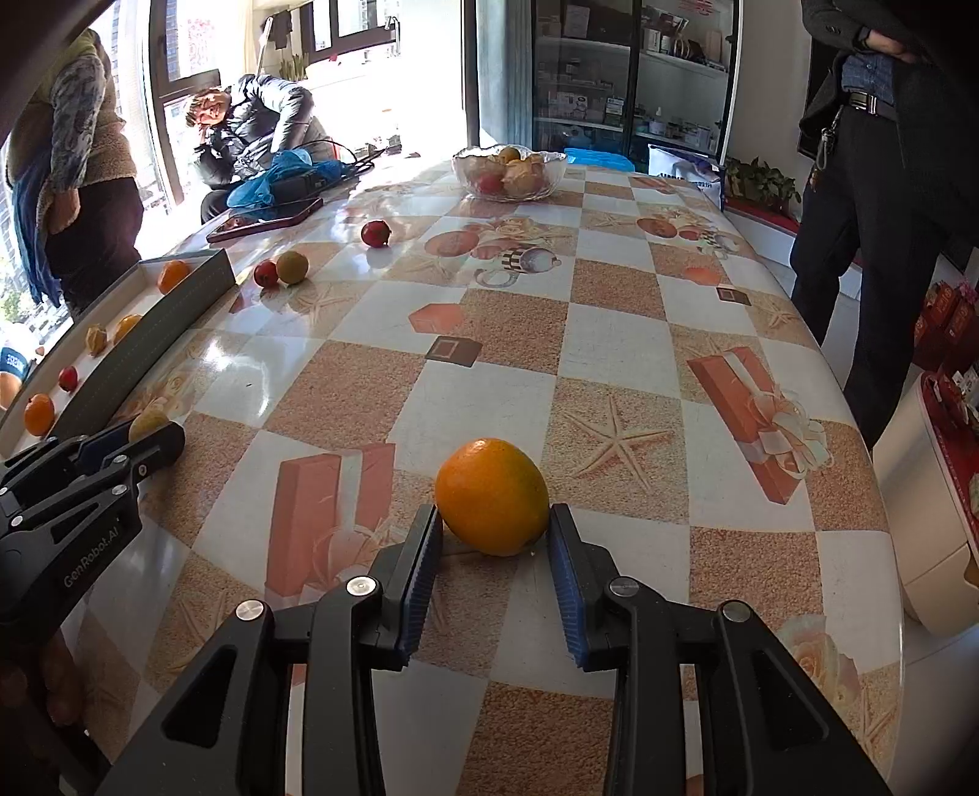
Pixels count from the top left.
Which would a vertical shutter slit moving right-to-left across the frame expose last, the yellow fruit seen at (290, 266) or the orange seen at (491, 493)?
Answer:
the yellow fruit
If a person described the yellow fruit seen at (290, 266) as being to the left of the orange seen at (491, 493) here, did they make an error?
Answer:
no
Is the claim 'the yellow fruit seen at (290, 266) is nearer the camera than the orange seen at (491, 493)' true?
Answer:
no
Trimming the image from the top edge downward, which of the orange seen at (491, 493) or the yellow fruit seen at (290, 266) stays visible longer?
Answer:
the orange
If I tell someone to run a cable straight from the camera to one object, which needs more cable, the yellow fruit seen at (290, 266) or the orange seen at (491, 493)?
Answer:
the yellow fruit
